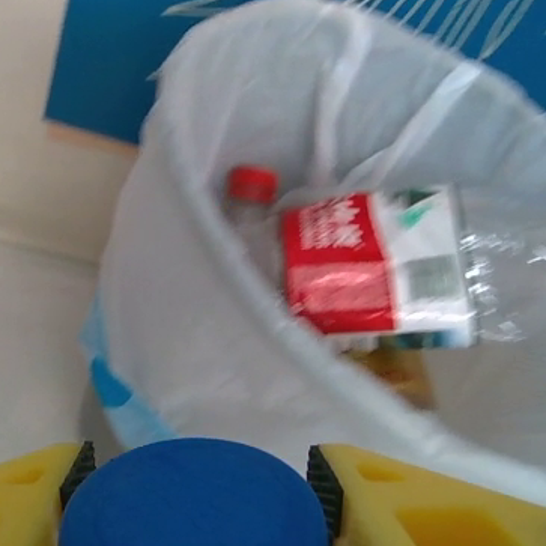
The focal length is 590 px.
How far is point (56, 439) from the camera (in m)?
0.408
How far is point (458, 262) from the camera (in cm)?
28.2
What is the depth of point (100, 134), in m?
0.424
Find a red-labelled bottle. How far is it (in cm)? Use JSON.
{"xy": [373, 263], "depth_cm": 29.0}
